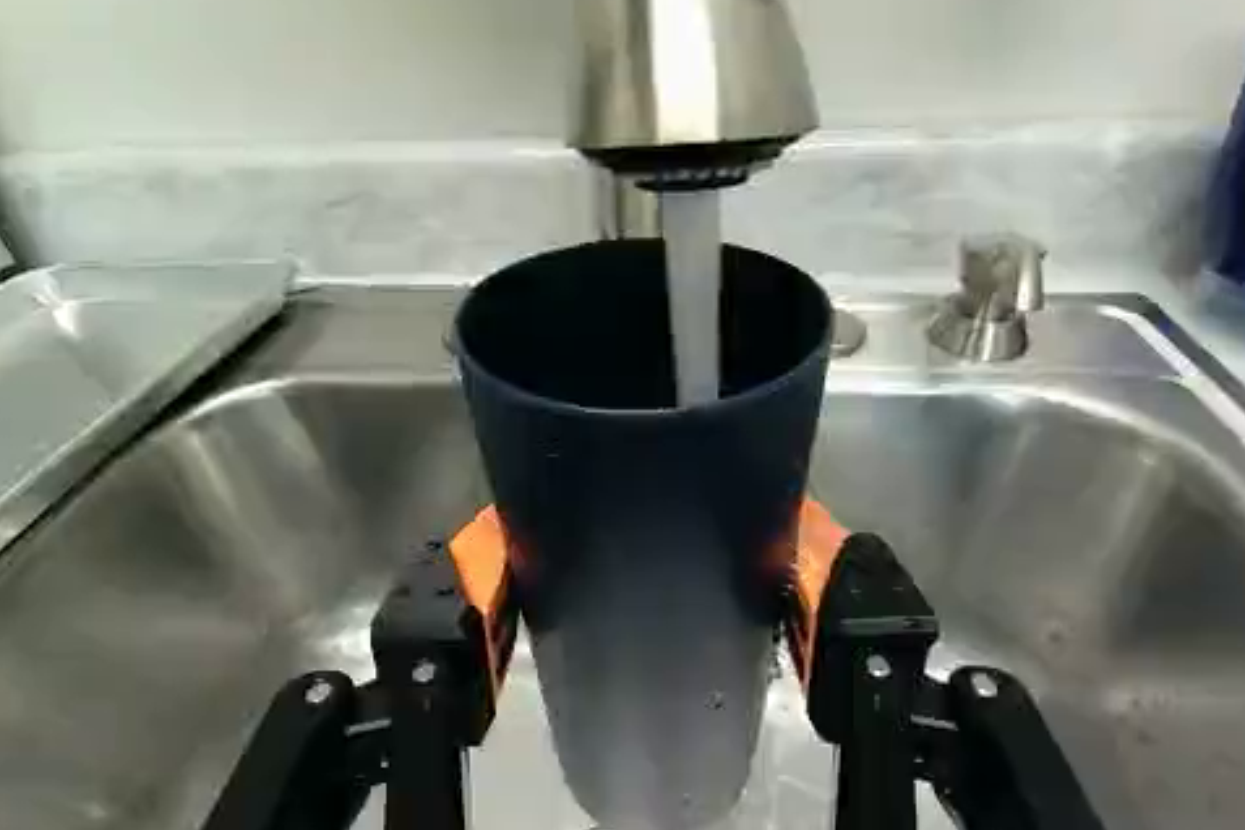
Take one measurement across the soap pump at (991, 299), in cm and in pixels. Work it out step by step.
True size ≈ 6.9 cm
Endpoints: (969, 361), (1015, 236)
Apparent size = sqrt((1015 - 969)^2 + (361 - 236)^2) = 133 px
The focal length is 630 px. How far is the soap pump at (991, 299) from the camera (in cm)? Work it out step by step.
Distance from the camera = focal length * true size / apparent size = 630 * 6.9 / 133 = 32.7 cm
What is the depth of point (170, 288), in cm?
46.2
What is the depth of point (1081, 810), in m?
0.10
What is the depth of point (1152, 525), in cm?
30.2
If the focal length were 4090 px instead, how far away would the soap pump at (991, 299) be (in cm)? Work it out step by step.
Distance from the camera = focal length * true size / apparent size = 4090 * 6.9 / 133 = 212.2 cm
